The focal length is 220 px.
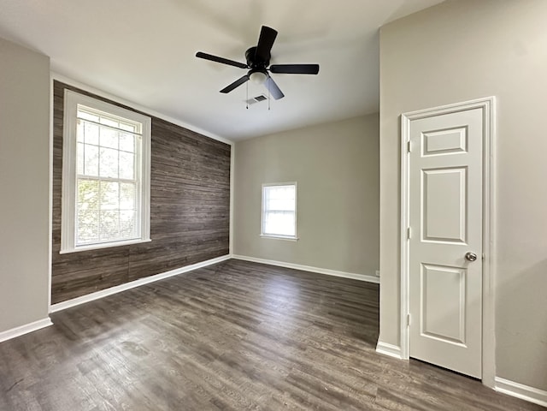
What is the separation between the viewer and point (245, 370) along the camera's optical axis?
71.9 inches

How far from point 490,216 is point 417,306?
0.93 metres

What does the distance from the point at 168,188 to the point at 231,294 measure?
234cm

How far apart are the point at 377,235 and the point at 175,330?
11.4 ft

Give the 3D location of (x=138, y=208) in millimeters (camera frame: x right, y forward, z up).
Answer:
(-2360, 3844, -52)

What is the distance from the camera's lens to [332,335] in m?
2.33

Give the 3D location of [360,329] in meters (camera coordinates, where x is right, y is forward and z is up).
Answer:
(0.96, 2.45, -1.37)

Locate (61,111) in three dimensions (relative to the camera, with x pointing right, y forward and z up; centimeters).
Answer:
(-278, 289, 123)

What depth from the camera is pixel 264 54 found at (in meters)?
2.12

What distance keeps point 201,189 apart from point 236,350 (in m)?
3.59

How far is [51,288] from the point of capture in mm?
2828

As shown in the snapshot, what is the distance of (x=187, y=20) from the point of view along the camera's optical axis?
2.07m

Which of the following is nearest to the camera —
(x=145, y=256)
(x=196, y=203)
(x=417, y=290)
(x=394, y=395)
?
(x=394, y=395)

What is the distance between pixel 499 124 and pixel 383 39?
1256 millimetres

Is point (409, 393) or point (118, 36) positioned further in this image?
point (118, 36)

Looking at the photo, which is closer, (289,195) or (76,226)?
(76,226)

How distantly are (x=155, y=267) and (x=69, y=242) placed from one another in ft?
4.47

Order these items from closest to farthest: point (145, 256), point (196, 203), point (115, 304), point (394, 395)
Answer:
point (394, 395)
point (115, 304)
point (145, 256)
point (196, 203)

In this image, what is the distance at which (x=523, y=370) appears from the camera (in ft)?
5.16

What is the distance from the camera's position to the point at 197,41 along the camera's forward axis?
91.8 inches

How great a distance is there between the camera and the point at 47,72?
8.31 feet

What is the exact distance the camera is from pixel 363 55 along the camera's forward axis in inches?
99.3

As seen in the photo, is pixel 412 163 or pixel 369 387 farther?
pixel 412 163
